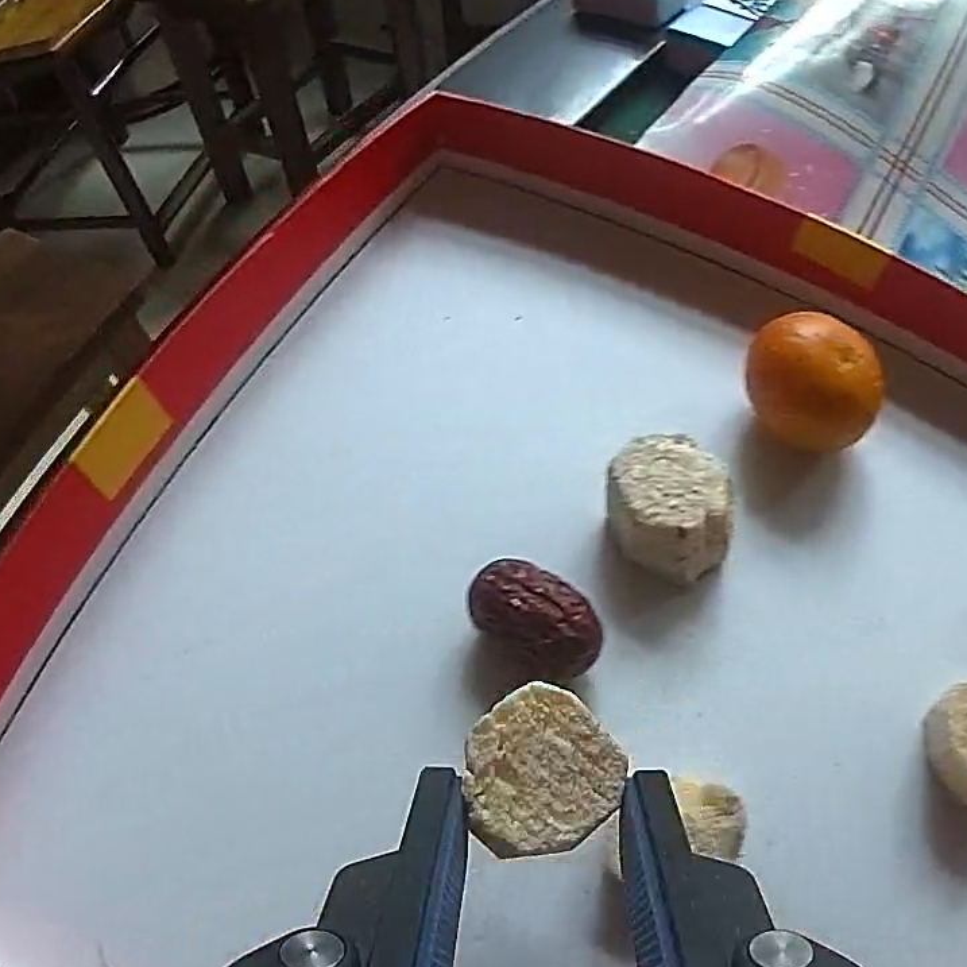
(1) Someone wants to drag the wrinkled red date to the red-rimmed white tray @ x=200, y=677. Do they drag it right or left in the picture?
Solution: left
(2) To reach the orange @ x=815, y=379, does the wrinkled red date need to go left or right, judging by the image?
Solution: right
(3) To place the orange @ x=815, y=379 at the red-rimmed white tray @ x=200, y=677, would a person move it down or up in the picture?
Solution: down
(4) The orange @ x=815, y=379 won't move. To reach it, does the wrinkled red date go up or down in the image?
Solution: up
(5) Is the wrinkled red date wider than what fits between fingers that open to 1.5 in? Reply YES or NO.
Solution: NO
